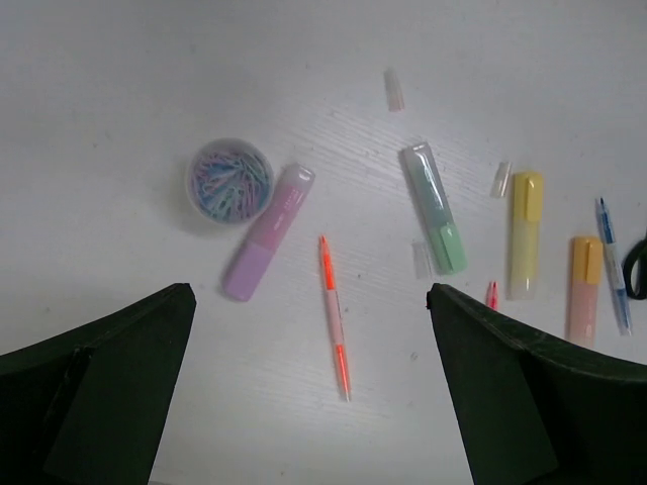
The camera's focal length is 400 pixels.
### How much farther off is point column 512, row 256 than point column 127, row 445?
Estimated 26.6 centimetres.

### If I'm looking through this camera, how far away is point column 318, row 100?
32.1 centimetres, roughly.

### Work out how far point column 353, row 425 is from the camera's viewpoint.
It's roughly 35.2 centimetres from the lens.

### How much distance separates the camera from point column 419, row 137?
Estimated at 34.1 centimetres.

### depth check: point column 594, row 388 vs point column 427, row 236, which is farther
The farther one is point column 427, row 236.

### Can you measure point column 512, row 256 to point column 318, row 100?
Approximately 22.5 centimetres.

